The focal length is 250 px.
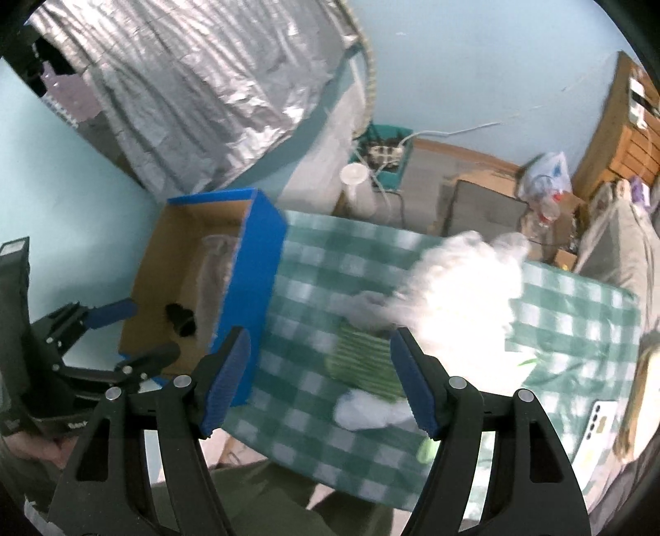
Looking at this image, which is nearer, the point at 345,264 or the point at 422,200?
the point at 345,264

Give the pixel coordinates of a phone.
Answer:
(598, 425)

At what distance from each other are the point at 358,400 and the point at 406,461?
12.1 cm

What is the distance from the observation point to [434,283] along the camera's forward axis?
0.231 metres

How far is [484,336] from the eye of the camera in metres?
0.196

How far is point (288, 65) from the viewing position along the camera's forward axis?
0.533 m

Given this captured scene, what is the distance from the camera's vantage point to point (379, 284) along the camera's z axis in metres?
0.347

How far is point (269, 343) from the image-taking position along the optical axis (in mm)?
366

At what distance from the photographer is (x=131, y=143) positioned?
1.123 feet

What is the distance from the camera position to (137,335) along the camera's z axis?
0.362 m

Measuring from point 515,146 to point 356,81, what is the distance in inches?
33.52

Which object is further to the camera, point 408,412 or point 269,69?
point 269,69

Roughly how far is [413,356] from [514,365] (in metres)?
0.286

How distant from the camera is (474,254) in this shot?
0.213 meters

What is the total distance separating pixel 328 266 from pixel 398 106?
1110 millimetres

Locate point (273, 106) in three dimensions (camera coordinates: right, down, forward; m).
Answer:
(-0.102, -0.361, 0.486)

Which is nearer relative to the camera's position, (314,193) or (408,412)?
(408,412)

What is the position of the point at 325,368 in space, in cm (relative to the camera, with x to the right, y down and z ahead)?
(0.9, 13.8, 32.7)
